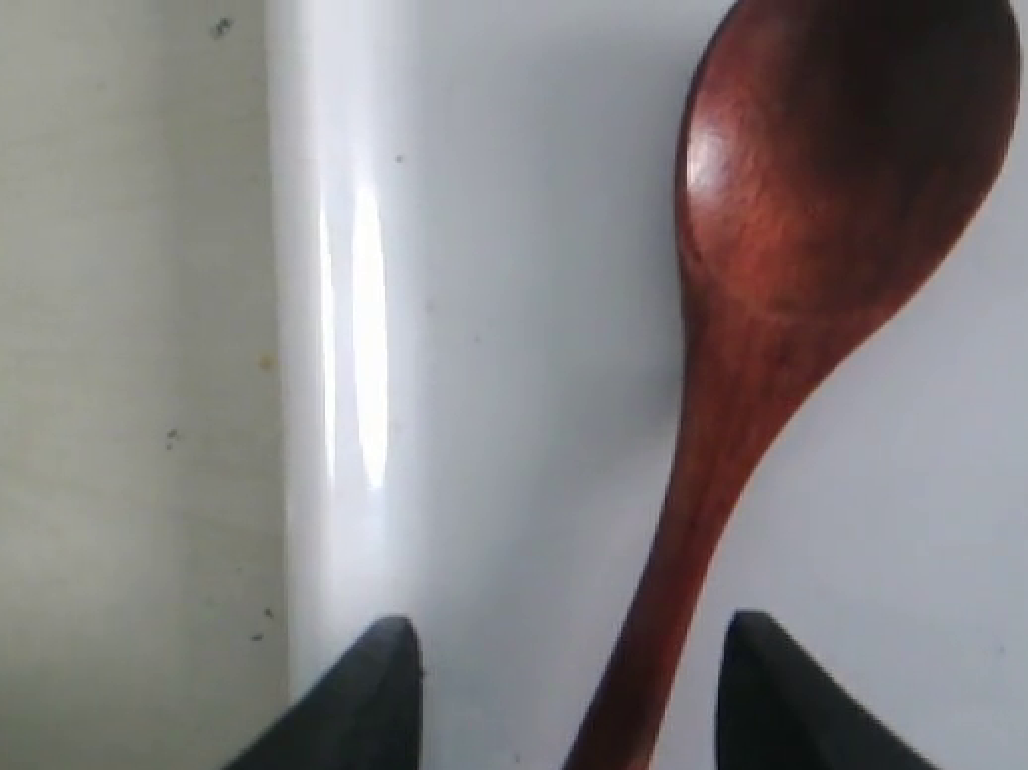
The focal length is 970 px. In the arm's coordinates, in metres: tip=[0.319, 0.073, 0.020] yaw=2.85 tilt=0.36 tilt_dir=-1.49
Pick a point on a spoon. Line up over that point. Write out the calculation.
Spoon: pixel (846, 128)
Going straight down, the gripper lands at: (596, 640)
Gap right in the picture ≈ 0.034 m
Gap up in the picture ≈ 0.075 m
Picture right, in the arm's axes = (cos(yaw), sin(yaw)) = (cos(2.85), sin(2.85)) = (-0.958, 0.287)
Picture up, in the arm's axes = (-sin(yaw), cos(yaw)) = (-0.287, -0.958)
Move = gap right × picture right + gap up × picture up = 0.034 × (-0.958, 0.287) + 0.075 × (-0.287, -0.958) = (-0.054, -0.062) m
Goal = tip + move = (0.319, 0.073) + (-0.054, -0.062) = (0.265, 0.011) m
Length of the move = √((-0.054)² + (-0.062)²) = 0.082 m
Lined up already (within 0.02 m)? 0.082 ≥ 0.02, so no
